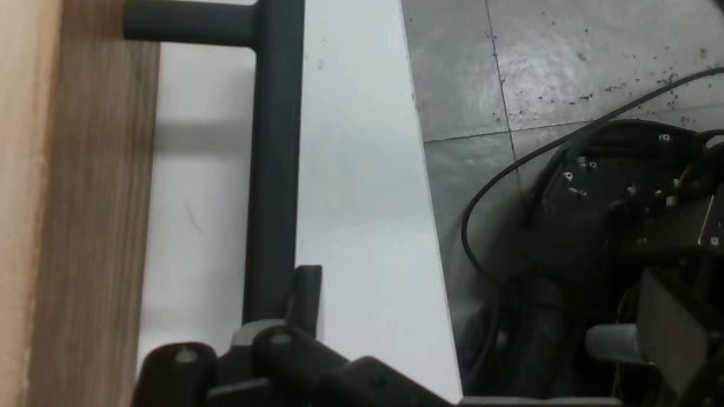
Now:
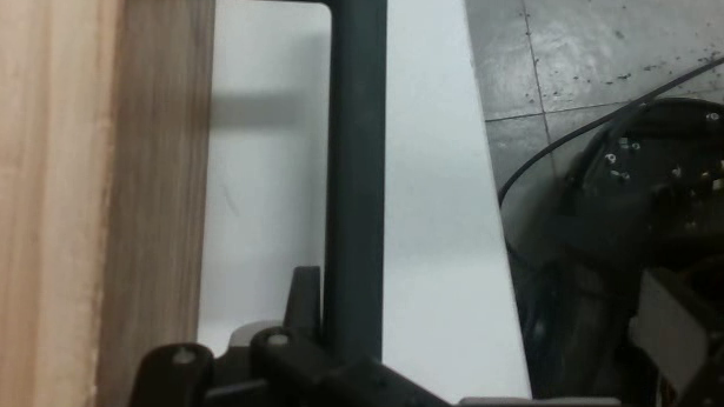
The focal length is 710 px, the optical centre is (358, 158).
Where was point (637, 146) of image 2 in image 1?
[594, 165]
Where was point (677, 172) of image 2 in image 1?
[632, 189]
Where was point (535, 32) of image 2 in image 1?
[501, 53]
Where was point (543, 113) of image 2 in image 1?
[509, 131]
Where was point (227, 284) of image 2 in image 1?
[171, 295]
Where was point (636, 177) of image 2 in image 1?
[593, 193]
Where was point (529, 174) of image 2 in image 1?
[495, 190]
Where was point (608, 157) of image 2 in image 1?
[565, 175]
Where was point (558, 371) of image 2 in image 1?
[517, 380]
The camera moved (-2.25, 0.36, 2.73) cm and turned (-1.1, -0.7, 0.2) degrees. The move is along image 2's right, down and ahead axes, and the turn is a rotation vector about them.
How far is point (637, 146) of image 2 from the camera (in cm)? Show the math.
Match in image 1: (594, 165)
Lens distortion: small
Without the rotation = (594, 165) rotated by (1.1, 0.7, -0.2) degrees = (604, 151)
Shift in x = 604 − 637 = -33 px
Pixels from centre = 604 − 358 = 246 px
Depth = (focal length × move right − pixels from centre × move ahead) ÷ shift = (710 × (-2.25) − 246 × 2.73) ÷ (-33) = (-1597.5 − 671.58) ÷ (-33) = -2269.08 ÷ (-33) = 68.8 cm
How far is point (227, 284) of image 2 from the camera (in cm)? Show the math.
Match in image 1: (171, 295)
Lens distortion: small
Without the rotation = (171, 295) rotated by (1.1, 0.7, -0.2) degrees = (181, 281)
Shift in x = 181 − 227 = -46 px
Pixels from centre = 181 − 358 = -177 px
Depth = (focal length × move right − pixels from centre × move ahead) ÷ shift = (710 × (-2.25) − (-177) × 2.73) ÷ (-46) = (-1597.5 − (-483.21)) ÷ (-46) = -1114.29 ÷ (-46) = 24.2 cm
